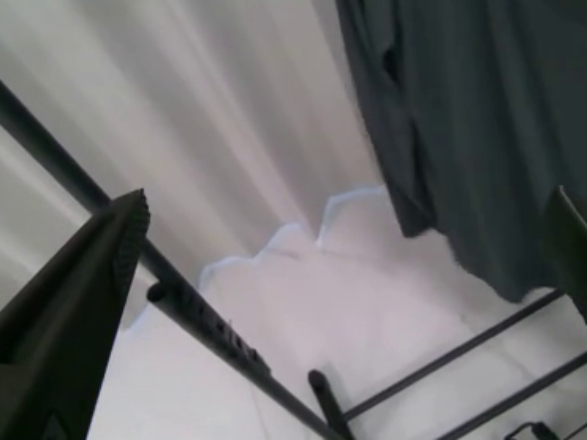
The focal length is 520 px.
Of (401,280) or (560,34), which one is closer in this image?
(560,34)

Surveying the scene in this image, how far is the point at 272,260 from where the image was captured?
1456mm

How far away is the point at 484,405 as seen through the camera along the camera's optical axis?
3.429 ft

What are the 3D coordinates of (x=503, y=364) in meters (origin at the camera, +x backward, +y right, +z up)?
(-1.077, 0.444, -0.306)

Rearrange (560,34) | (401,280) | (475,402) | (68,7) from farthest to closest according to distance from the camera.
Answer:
(401,280)
(475,402)
(68,7)
(560,34)

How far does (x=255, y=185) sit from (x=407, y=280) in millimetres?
457

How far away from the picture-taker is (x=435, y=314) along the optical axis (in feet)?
3.924

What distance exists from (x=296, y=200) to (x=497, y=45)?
0.945 m

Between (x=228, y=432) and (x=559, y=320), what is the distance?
78.0 centimetres

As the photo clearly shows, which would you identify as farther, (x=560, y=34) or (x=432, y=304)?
(x=432, y=304)

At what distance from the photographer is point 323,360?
4.025 ft

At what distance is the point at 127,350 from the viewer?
4.715ft

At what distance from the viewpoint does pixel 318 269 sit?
138.1cm

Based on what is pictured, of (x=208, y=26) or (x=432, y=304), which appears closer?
(x=208, y=26)

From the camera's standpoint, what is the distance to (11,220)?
1129 mm

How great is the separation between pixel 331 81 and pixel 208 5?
0.331m

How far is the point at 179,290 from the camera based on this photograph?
0.545 m

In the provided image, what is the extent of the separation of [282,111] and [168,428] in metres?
0.818

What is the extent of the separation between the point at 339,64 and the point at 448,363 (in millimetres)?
700

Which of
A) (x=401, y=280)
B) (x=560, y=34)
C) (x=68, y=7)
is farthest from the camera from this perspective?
(x=401, y=280)

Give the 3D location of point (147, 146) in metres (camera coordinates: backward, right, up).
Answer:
(-1.135, -0.318, 0.161)

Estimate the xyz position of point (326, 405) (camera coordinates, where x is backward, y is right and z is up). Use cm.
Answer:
(-113.1, 7.4, -40.8)

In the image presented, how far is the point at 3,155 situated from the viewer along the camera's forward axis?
1.022m
